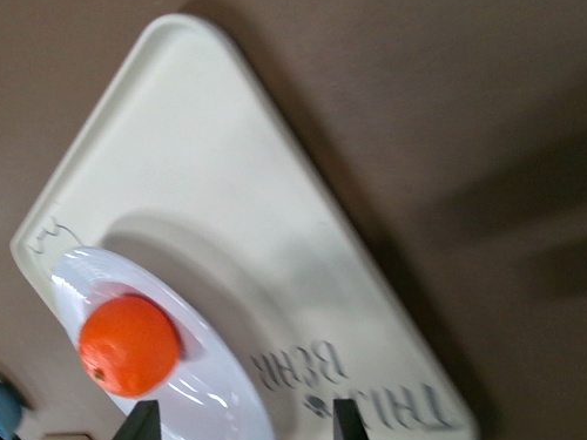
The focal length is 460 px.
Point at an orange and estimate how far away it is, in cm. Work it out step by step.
Pixel: (128, 340)
Endpoints: (94, 311), (162, 379)
Apparent size = sqrt((162 - 94)**2 + (379 - 311)**2) = 96 px
Real size ~ 6.9 cm
Depth = focal length * real size / apparent size = 460 * 6.9 / 96 = 33.1 cm
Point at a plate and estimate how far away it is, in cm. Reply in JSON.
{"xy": [217, 431], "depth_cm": 36.5}
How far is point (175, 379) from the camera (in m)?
0.380
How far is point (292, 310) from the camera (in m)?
0.264
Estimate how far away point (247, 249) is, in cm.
25.9
